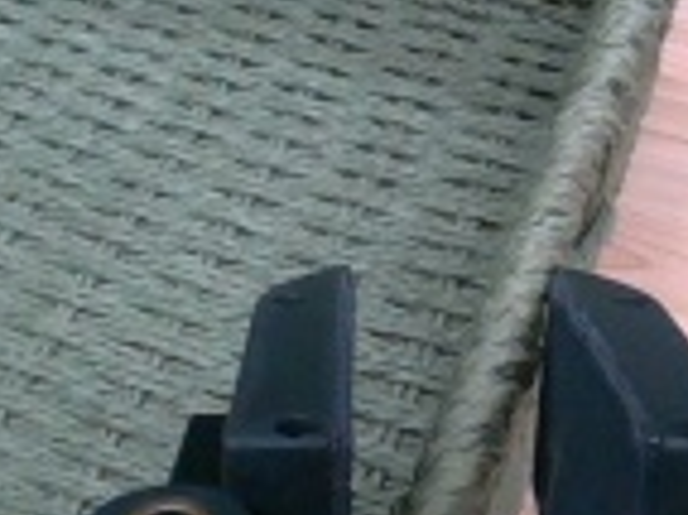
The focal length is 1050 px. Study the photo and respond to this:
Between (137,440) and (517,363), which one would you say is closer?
(517,363)

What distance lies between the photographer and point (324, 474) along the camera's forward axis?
7.6 centimetres

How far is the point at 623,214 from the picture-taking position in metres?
0.267

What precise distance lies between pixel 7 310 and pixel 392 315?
0.084 meters

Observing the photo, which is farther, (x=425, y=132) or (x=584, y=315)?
(x=425, y=132)

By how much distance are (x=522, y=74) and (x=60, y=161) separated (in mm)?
117

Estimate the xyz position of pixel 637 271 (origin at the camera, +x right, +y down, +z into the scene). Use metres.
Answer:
(0.072, 0.004, 0.255)

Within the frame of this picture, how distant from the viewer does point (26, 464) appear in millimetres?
204

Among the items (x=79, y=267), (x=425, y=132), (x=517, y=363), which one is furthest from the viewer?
(x=425, y=132)

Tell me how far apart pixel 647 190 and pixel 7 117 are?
0.543 feet

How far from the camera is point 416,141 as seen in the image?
0.255 m

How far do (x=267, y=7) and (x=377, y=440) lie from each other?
0.138 metres

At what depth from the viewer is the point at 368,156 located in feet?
0.833

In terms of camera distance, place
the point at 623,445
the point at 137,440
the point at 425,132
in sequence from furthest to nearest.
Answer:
the point at 425,132, the point at 137,440, the point at 623,445

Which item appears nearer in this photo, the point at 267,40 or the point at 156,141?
the point at 156,141

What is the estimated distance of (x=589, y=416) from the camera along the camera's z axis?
8.8cm

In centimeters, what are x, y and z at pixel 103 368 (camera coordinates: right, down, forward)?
(-5.0, 2.3, 21.8)

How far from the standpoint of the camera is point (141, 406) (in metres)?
0.212

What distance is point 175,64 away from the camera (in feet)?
0.911

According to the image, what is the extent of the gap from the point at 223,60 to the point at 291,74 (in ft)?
0.062

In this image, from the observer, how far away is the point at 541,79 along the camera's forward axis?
0.866ft

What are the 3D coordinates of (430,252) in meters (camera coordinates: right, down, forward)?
(0.019, -0.001, 0.234)
